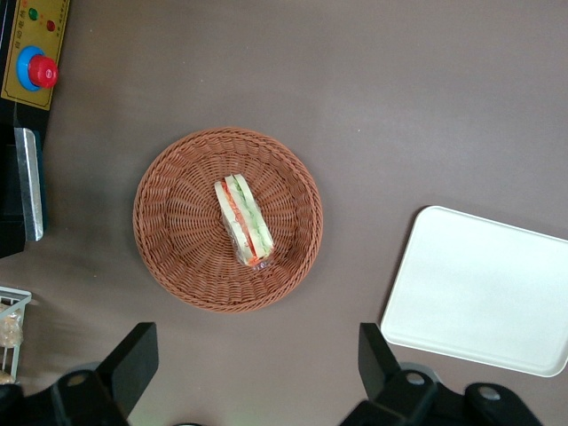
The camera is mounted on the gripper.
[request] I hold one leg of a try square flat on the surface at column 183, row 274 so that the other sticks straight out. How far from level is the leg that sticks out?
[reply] Approx. 38 deg
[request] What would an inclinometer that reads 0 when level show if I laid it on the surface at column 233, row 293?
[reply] Approx. 48 deg
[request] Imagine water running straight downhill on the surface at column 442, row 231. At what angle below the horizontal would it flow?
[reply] Approx. 0 deg
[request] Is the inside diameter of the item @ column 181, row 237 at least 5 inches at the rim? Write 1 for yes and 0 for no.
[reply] 1
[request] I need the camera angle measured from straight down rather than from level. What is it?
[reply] Approx. 10 deg
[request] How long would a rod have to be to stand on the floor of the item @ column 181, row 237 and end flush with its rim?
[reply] Approx. 2 inches
